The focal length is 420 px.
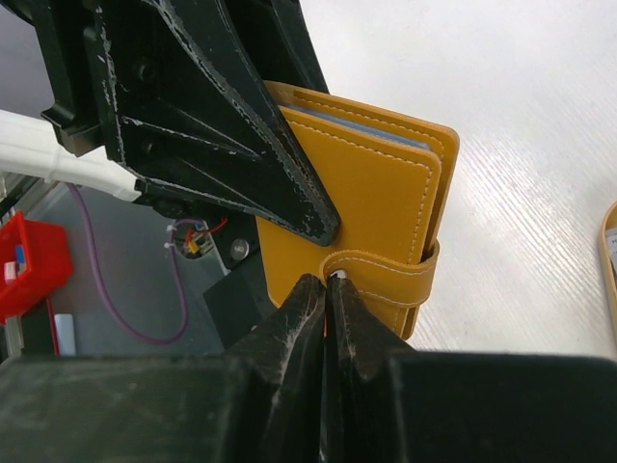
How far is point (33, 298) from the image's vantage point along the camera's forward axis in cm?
74.3

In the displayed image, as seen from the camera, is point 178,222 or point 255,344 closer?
point 255,344

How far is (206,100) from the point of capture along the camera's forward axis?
13.5 centimetres

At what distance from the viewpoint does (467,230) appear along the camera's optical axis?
427mm

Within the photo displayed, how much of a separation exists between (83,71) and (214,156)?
49mm

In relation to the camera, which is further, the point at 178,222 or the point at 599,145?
the point at 178,222

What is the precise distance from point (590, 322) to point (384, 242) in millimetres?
325

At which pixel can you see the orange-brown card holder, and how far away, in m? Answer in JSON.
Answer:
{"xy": [381, 193], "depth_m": 0.130}

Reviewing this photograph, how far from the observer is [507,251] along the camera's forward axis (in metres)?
0.40

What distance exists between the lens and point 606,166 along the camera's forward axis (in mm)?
372

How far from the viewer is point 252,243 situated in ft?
1.83

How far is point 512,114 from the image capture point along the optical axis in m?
0.42

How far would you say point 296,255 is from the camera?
16.9 cm

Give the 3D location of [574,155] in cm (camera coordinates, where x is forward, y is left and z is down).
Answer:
(38.8, -26.0, -7.4)

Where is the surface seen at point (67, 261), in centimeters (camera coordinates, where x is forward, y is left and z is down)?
(75.4, 42.4, 5.3)

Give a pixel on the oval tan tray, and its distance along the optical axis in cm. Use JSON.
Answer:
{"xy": [606, 222], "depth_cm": 33.5}

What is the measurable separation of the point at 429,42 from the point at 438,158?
43.8 cm

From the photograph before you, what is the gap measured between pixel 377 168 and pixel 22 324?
33.09 inches

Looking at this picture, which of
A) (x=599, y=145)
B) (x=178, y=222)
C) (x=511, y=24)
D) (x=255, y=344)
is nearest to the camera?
(x=255, y=344)
